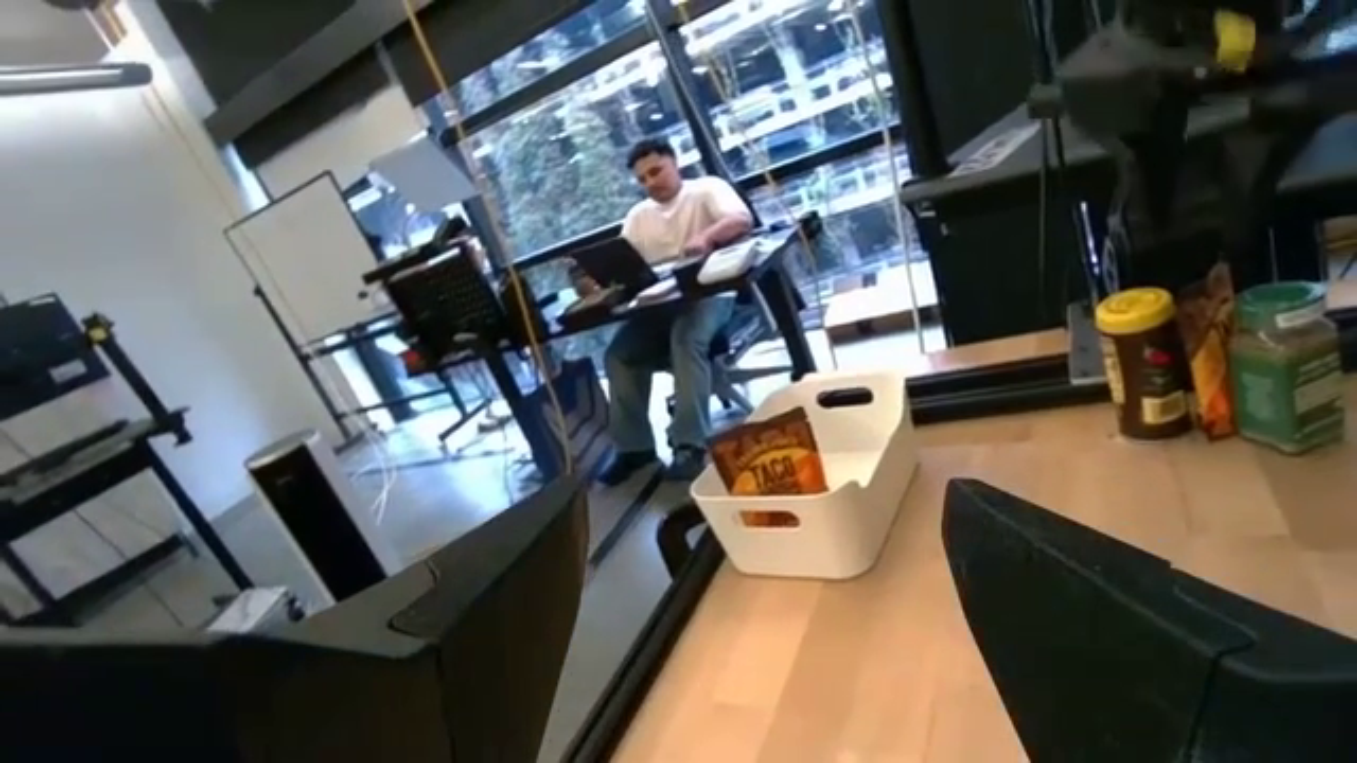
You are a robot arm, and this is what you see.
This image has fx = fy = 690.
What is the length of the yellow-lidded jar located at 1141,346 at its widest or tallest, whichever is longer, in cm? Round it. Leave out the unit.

11

